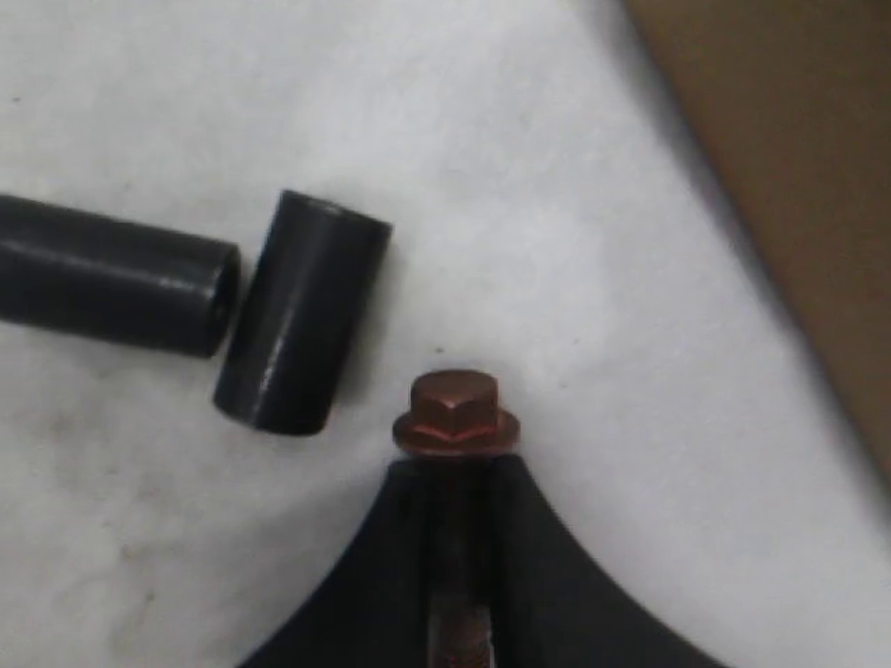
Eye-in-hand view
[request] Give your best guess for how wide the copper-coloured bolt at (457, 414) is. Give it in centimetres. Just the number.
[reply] 1.7
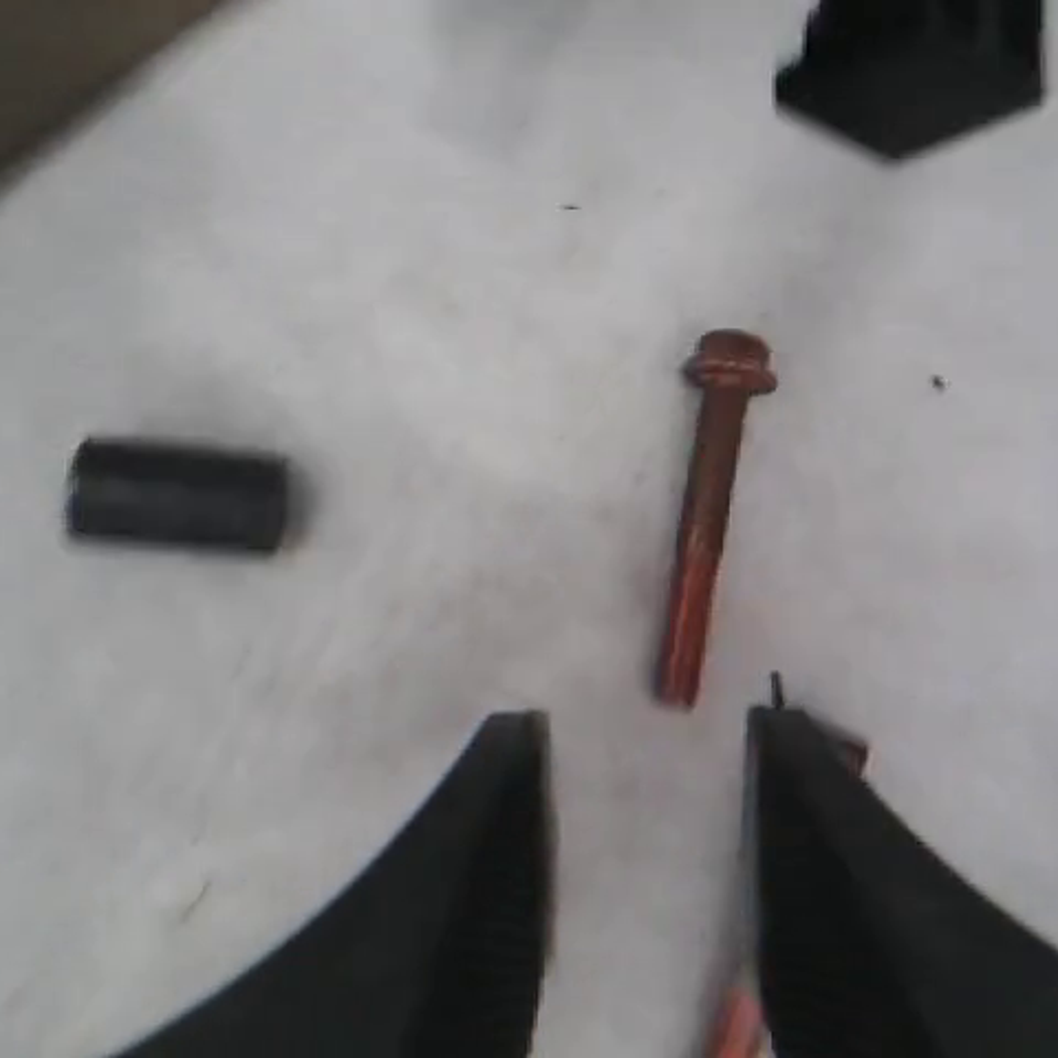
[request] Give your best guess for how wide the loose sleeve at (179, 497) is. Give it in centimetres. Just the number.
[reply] 1.8
